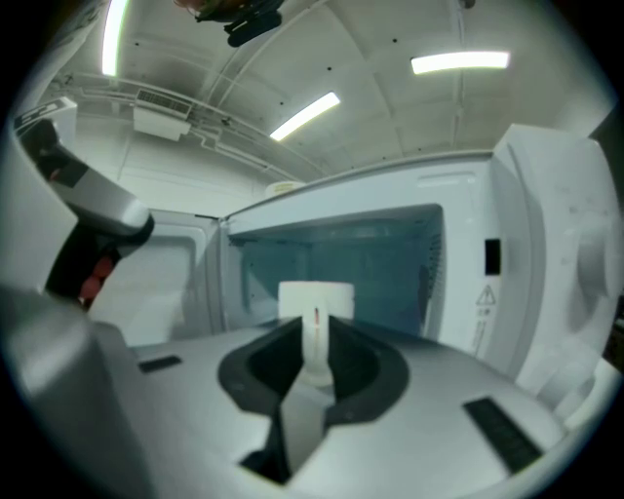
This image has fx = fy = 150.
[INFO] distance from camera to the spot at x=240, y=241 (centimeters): 27.2
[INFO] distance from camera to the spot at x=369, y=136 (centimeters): 283.2
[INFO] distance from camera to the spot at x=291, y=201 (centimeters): 15.1
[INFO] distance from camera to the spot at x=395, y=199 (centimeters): 9.5
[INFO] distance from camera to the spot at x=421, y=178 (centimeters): 8.2
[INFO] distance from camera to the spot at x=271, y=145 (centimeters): 291.4
